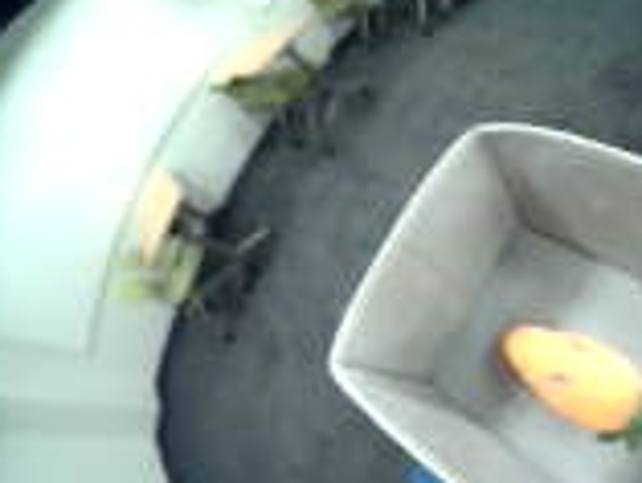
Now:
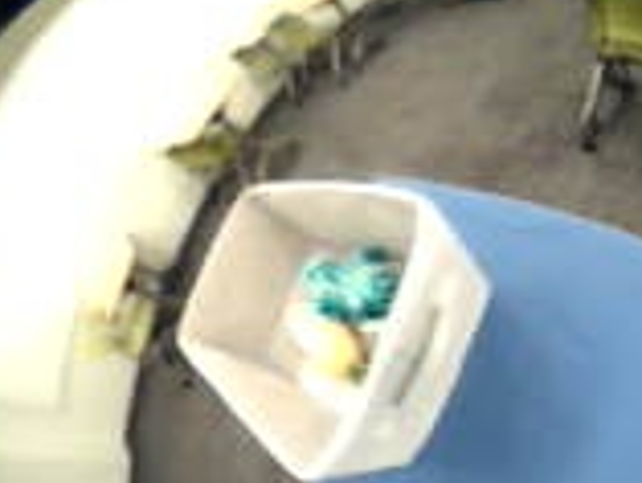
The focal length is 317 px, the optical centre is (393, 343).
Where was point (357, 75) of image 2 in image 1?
[444, 27]
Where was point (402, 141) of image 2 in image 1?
[509, 108]
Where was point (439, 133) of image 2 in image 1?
[551, 104]
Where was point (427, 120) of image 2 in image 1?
[537, 88]
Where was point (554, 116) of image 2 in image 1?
out of view
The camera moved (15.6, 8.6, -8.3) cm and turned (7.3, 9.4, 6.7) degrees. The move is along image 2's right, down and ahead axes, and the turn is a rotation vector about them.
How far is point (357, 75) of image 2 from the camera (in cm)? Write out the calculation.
In image 1: (444, 27)
Lens distortion: too large to triangulate
Estimated depth ~ 192.7 cm
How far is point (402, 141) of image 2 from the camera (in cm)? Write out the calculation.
In image 1: (509, 108)
Lens distortion: too large to triangulate
Estimated depth ~ 151.6 cm
